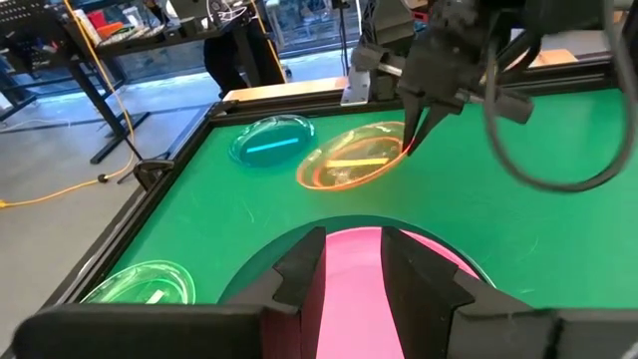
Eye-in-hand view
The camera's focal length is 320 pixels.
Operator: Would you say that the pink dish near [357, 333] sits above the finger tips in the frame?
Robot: no
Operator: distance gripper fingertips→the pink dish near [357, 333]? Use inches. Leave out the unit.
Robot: 7.4
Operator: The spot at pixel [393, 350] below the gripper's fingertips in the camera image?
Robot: yes
